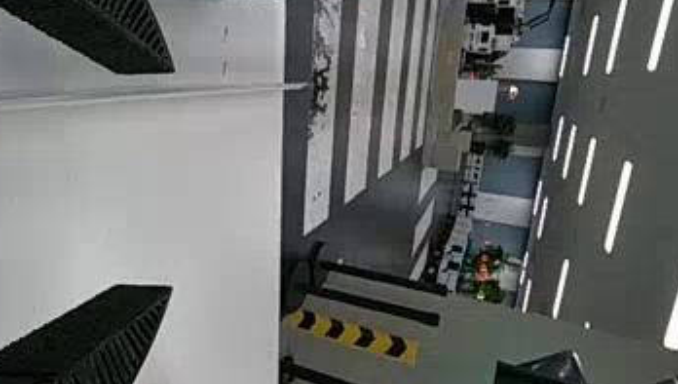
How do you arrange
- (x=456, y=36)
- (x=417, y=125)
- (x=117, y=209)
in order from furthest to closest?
(x=456, y=36) → (x=417, y=125) → (x=117, y=209)

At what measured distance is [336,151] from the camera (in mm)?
2971

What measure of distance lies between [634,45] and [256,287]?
24.271 feet

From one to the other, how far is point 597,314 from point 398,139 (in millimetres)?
3759

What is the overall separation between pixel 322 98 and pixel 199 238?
2.220 metres

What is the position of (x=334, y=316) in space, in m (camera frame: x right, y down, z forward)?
(-0.034, 0.788, 2.697)

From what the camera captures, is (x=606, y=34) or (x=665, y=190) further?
(x=606, y=34)

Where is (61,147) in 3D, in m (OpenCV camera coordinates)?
(-0.203, -0.033, 0.298)

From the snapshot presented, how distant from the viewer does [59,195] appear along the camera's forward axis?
304 mm

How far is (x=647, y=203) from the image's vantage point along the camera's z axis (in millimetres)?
4761

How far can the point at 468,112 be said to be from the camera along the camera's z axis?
8.615 meters

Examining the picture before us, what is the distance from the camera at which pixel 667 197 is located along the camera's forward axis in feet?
13.975

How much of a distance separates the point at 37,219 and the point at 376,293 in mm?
2975

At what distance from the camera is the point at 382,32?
140.45 inches

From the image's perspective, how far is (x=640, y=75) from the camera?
569.6cm

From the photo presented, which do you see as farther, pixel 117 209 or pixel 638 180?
pixel 638 180

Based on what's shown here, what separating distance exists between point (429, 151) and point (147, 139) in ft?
21.230

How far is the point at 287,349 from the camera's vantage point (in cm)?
267.8

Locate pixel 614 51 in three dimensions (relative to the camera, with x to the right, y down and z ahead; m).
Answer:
(4.595, -2.350, 7.117)

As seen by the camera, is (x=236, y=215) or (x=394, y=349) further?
(x=394, y=349)

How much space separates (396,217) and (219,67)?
507.4 centimetres

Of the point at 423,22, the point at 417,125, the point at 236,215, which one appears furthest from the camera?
the point at 417,125

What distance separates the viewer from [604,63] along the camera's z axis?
772.5 centimetres
